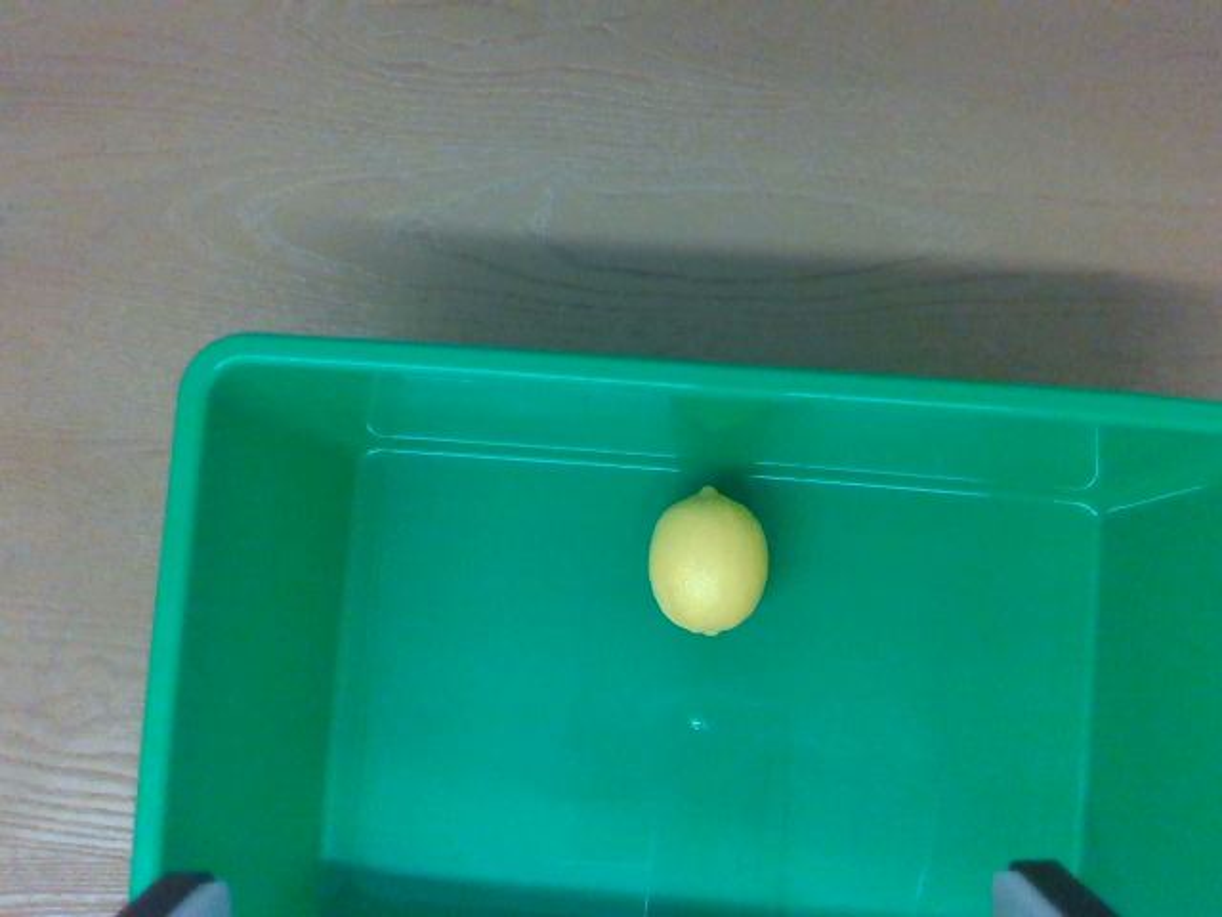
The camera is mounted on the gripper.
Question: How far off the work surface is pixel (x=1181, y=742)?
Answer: 0.074 m.

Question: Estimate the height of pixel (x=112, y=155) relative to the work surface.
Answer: 0.000 m.

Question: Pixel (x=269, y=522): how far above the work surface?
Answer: 0.078 m.

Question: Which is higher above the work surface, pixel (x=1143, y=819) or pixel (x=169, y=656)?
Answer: Pixel (x=169, y=656).

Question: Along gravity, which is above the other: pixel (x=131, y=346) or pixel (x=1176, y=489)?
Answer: Pixel (x=1176, y=489).

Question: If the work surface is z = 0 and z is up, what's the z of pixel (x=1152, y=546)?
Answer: 0.046 m.

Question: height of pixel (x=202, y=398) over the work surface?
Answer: 0.132 m.

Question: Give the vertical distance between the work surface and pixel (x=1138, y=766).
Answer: 0.044 m.

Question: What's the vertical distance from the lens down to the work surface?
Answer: 0.550 m.

